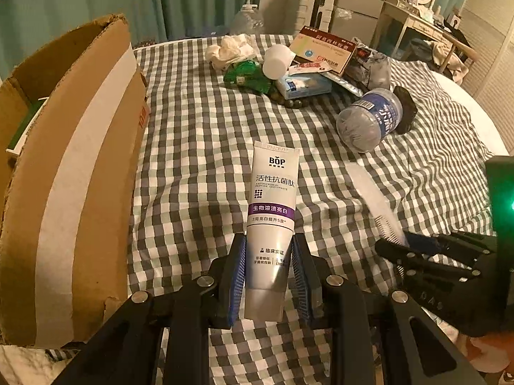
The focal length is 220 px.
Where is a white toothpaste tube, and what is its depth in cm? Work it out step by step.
Pixel: (273, 197)
Edge pixels: (245, 230), (293, 234)
Size in pixels = √((293 - 245)² + (234 - 230)²) = 48 px
Real size ≈ 2.8 cm
Distance from the camera = focal length × real size / size in pixels = 220 × 2.8 / 48 = 12.8 cm
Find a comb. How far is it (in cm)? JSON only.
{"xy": [373, 197], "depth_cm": 20.8}
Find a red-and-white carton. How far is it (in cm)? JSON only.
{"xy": [323, 48], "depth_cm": 30.8}
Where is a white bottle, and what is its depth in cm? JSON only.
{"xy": [277, 60], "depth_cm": 24.9}
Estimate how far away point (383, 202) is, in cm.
20.3
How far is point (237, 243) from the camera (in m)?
0.114
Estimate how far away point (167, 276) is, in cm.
16.7
